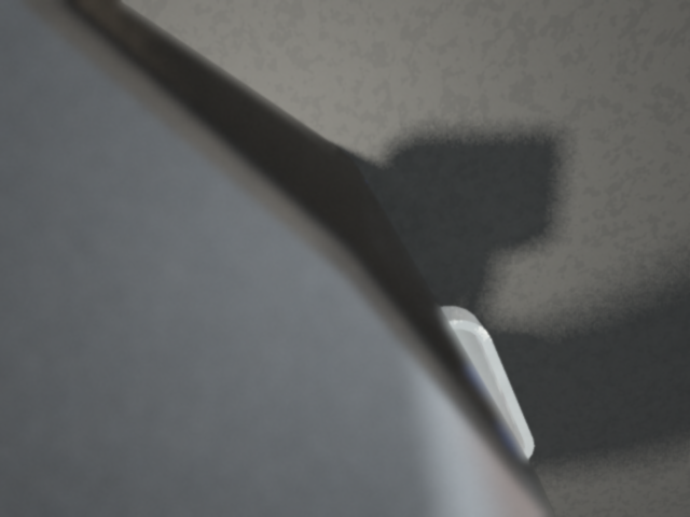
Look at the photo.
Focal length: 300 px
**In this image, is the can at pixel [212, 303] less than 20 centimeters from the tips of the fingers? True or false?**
true

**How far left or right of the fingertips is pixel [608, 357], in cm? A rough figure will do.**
14 centimeters to the right

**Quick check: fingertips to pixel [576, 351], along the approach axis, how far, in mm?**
about 6 millimeters

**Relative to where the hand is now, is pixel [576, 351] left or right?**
right

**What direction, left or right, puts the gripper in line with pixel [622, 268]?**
right

